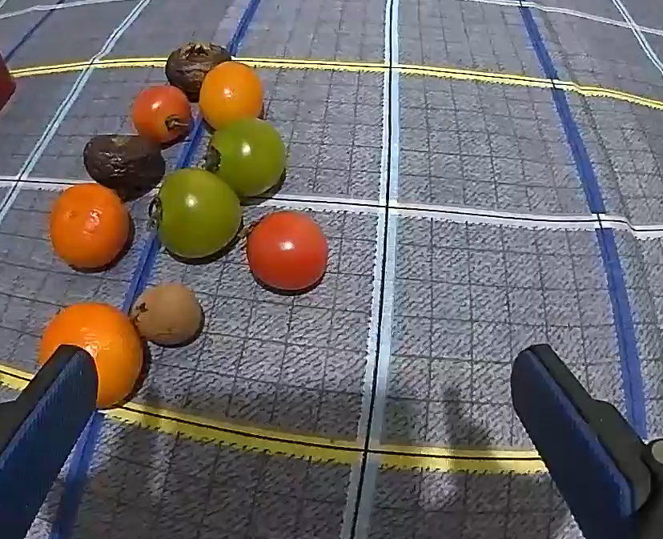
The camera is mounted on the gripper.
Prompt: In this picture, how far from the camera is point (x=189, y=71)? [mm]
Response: about 253mm

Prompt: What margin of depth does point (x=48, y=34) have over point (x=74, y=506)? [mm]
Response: about 179mm

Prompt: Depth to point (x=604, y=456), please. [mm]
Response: about 70mm

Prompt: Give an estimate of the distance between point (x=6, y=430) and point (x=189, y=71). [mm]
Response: about 232mm

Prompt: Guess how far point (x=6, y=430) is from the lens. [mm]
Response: about 70mm

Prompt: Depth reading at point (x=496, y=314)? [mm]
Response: about 193mm

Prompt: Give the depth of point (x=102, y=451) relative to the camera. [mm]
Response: about 165mm

